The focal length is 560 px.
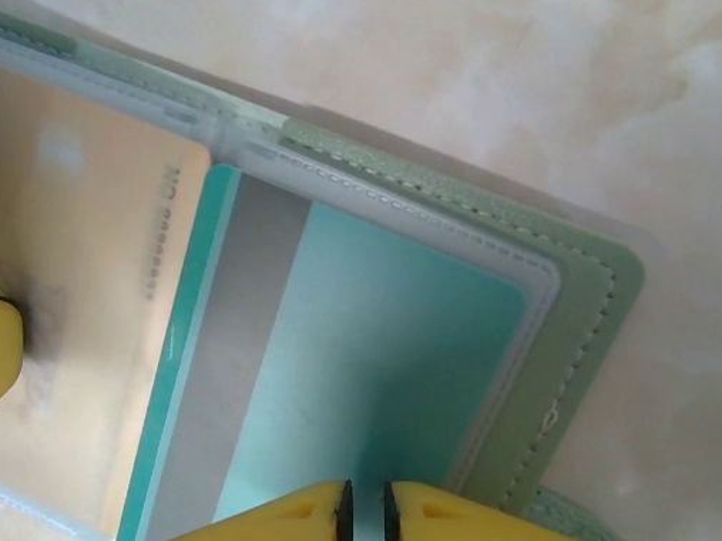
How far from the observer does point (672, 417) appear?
3.25 inches

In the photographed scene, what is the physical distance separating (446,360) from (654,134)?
44 millimetres

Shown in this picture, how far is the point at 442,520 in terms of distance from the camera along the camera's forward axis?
0.07 m

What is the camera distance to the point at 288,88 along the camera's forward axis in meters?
0.09

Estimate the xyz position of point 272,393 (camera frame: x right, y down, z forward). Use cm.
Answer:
(-1.6, 2.2, 9.9)

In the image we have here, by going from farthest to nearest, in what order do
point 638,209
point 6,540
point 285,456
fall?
point 6,540 → point 285,456 → point 638,209

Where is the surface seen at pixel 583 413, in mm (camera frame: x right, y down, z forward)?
(35, 22, 85)

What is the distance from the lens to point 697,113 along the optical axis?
0.07 meters

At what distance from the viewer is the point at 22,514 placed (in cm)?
13.3

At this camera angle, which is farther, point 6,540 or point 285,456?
point 6,540

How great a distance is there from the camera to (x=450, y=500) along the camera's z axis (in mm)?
79

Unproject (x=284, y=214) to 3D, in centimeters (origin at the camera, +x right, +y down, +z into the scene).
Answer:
(-1.3, -0.9, 9.3)

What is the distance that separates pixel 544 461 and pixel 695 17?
0.07 m

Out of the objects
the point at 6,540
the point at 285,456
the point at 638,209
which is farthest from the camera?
the point at 6,540

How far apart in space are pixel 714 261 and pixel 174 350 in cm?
9.0

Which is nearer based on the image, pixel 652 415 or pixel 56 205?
pixel 652 415

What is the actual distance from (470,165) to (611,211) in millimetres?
21

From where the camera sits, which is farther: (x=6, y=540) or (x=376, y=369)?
(x=6, y=540)

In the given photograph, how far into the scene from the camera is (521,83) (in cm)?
8.1

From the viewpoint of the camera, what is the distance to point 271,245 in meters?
0.09

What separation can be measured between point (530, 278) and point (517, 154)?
18 millimetres

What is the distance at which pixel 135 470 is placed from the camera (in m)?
0.11
